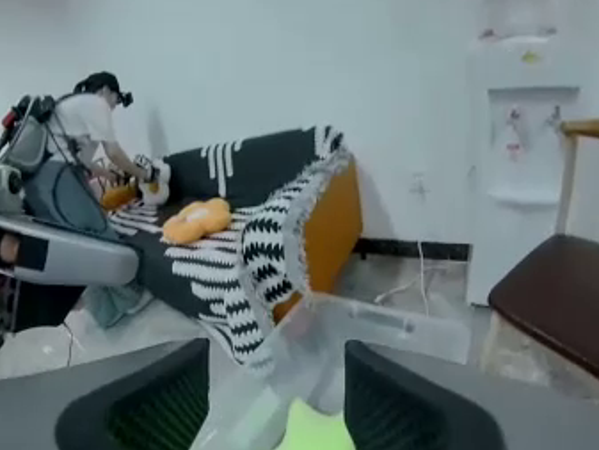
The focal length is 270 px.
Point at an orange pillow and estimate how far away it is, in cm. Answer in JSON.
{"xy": [199, 221], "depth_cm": 100.0}
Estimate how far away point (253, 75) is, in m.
1.14
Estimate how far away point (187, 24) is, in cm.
117.8
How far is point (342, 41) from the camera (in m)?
0.89
